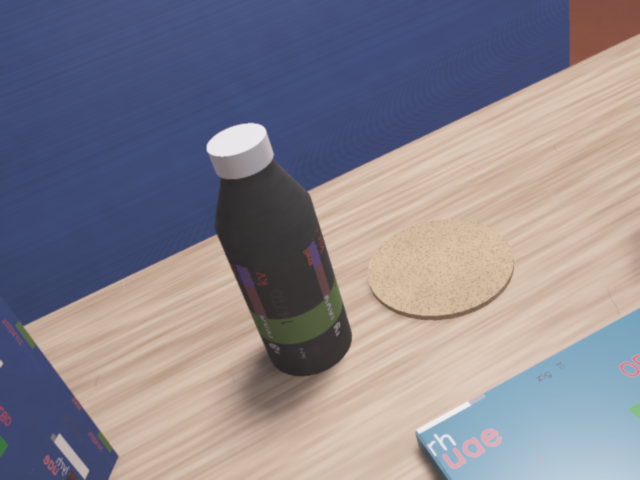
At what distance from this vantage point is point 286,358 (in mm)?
372

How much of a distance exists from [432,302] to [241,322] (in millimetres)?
127

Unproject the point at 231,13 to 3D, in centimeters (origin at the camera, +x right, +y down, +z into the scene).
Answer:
(-8.8, -22.5, 64.1)

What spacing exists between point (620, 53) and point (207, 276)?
426mm

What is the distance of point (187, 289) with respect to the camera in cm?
47.2

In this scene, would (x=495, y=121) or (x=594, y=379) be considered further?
(x=495, y=121)

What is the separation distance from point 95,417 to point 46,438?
8.4cm

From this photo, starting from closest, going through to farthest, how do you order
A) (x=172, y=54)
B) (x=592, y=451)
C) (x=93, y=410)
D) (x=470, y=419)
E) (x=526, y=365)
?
(x=592, y=451) < (x=470, y=419) < (x=526, y=365) < (x=93, y=410) < (x=172, y=54)

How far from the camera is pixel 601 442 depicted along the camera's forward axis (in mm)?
290

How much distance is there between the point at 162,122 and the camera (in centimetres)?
66.4

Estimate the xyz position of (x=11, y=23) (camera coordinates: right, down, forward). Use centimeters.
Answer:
(-27.0, -18.9, 56.4)

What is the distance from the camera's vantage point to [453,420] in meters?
0.317

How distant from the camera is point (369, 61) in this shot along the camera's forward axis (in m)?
0.732

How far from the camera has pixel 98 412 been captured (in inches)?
15.63

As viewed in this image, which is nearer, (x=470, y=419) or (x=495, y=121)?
(x=470, y=419)

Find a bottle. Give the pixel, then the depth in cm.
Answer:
(278, 254), 32.5 cm

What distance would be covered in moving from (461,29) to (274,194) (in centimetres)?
53.6

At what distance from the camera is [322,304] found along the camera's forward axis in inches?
13.97
